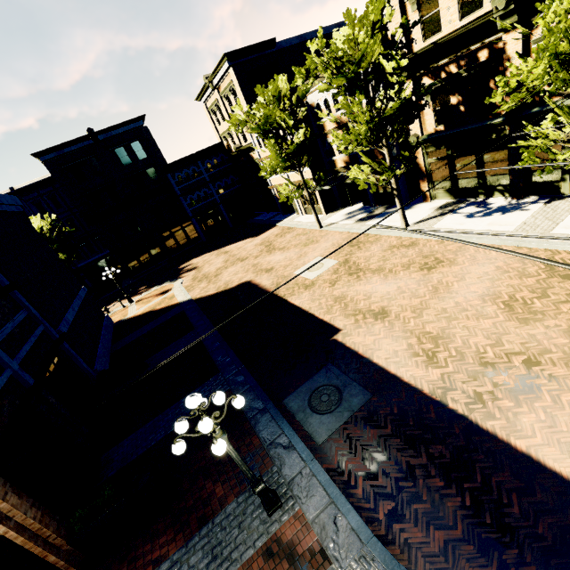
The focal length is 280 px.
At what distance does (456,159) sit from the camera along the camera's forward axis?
15875mm

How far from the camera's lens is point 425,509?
217 inches

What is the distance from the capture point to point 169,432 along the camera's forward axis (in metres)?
9.80

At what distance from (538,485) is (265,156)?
28.7 m

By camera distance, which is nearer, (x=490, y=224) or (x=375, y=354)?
(x=375, y=354)

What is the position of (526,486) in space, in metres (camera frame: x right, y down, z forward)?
(4.45, 3.71, 5.24)

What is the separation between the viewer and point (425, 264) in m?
12.7

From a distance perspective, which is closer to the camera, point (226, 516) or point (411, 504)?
point (411, 504)

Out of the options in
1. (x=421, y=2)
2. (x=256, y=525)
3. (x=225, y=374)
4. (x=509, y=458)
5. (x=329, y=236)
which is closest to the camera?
(x=509, y=458)

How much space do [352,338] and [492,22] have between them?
14089 mm

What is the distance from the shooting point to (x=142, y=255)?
3478cm

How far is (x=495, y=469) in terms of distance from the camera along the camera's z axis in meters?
5.62

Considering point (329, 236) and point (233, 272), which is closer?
point (329, 236)

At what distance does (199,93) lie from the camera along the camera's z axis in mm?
32750

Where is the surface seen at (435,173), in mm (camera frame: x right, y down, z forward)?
(9108, -6784, 17297)

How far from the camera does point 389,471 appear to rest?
632 centimetres

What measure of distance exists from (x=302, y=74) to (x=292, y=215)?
17.2 meters

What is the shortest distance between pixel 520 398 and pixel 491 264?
6158 mm

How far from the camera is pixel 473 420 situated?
653 centimetres

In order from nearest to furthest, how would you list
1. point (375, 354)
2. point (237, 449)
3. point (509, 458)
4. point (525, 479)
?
point (525, 479)
point (509, 458)
point (237, 449)
point (375, 354)

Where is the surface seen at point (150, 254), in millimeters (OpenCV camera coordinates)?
(-16490, -3780, 35062)

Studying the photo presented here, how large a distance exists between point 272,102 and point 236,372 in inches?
601

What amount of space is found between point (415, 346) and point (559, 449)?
3.88m
